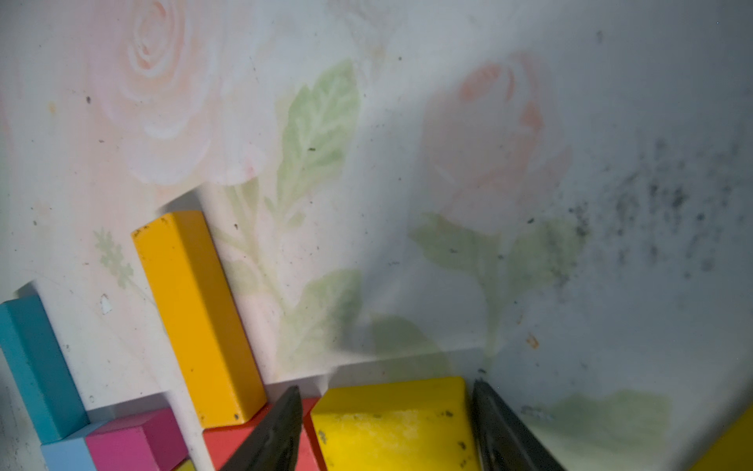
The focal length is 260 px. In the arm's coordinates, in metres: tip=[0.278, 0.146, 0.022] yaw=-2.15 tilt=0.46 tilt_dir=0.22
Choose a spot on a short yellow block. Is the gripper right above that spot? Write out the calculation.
Short yellow block: pixel (391, 424)
Where the gripper would land: (390, 392)
Gap right in the image ≈ 0.002 m
Gap up in the image ≈ -0.008 m
Image right, in the arm's axes = (cos(yaw), sin(yaw)) = (cos(-2.15), sin(-2.15)) = (-0.547, -0.837)
Image up, in the arm's axes = (-sin(yaw), cos(yaw)) = (0.837, -0.547)
Move = gap right × image right + gap up × image up = 0.002 × (-0.547, -0.837) + (-0.008) × (0.837, -0.547) = (-0.008, 0.003) m
New position = tip + move = (0.278, 0.146) + (-0.008, 0.003) = (0.270, 0.149) m
Length of the move = √((-0.008)² + 0.003²) = 0.009 m
Lined up (within 0.02 m)? 0.009 < 0.02, so yes
